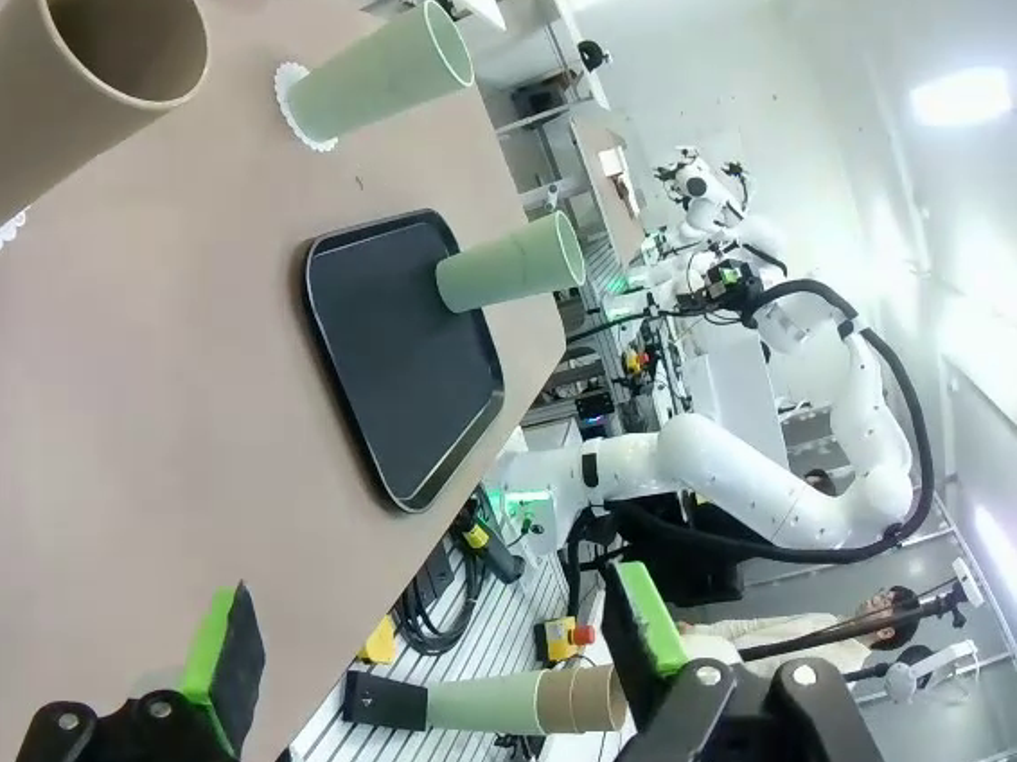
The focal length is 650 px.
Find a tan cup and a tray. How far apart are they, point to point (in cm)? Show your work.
Tan cup: at (85, 81), depth ≈ 18.0 cm
Tray: at (415, 369), depth ≈ 65.6 cm
Gap across the image ≈ 13.5 cm
Depth gap = 65.6 - 18.0 = 47.6 cm
Distance = √(gap across the image² + depth gap²) = √(13.5² + 47.6²) = 49.5 cm
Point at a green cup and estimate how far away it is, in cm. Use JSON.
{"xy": [408, 63], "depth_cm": 50.9}
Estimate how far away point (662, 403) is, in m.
2.57
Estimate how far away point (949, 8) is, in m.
2.18
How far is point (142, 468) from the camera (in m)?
0.35
